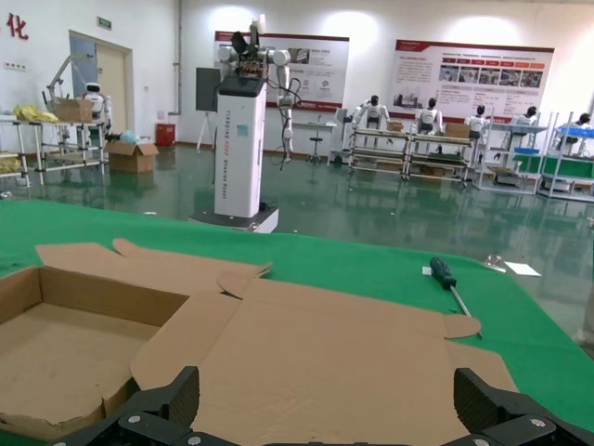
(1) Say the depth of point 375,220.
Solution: roughly 3663 mm
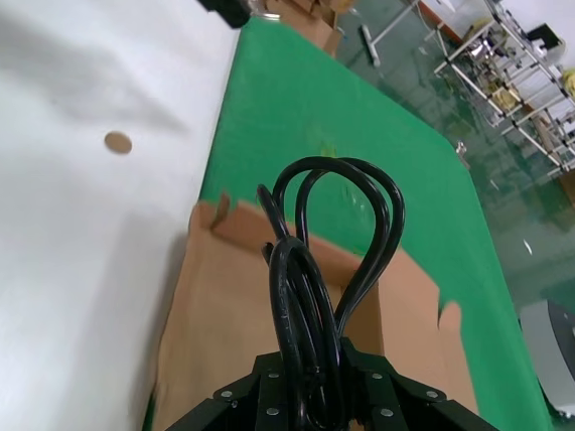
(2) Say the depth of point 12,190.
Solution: roughly 306 mm
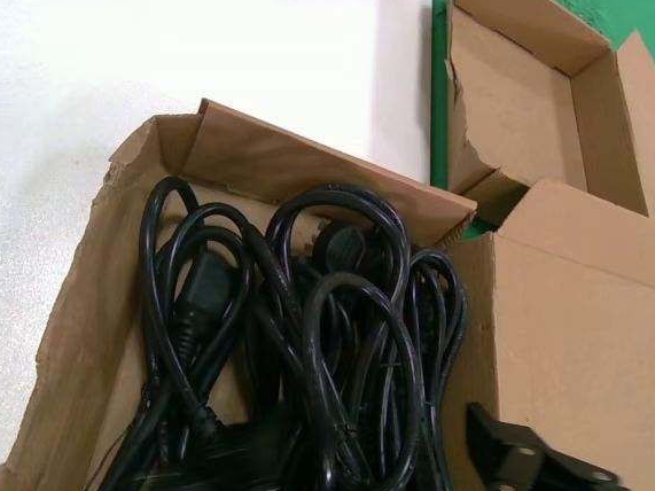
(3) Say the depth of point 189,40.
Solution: roughly 309 mm
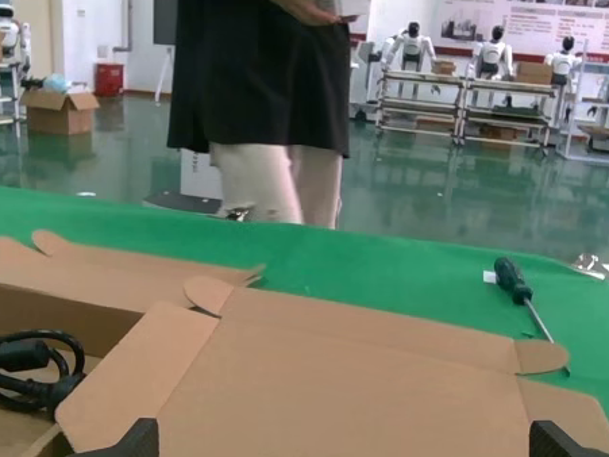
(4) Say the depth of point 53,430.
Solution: roughly 297 mm
